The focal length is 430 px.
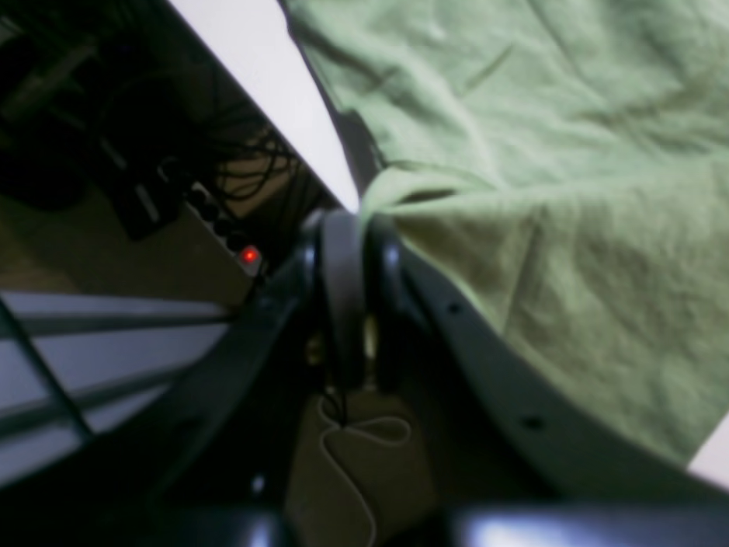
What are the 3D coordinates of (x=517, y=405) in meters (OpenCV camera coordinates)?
(0.021, 0.018, 0.060)

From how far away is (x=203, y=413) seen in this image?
59mm

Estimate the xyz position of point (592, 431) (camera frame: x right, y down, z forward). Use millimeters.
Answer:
(30, 21, 56)

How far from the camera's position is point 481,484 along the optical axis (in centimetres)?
6.4

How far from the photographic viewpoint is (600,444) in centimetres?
5.4

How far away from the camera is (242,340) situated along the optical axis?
76 mm

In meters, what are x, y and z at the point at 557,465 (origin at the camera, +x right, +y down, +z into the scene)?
(0.023, 0.023, 0.050)

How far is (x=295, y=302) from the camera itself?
0.289 ft

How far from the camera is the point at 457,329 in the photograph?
7.6 centimetres

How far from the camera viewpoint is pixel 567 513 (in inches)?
1.49

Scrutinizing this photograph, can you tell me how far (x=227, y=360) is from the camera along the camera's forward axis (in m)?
0.070

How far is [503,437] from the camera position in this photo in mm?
55
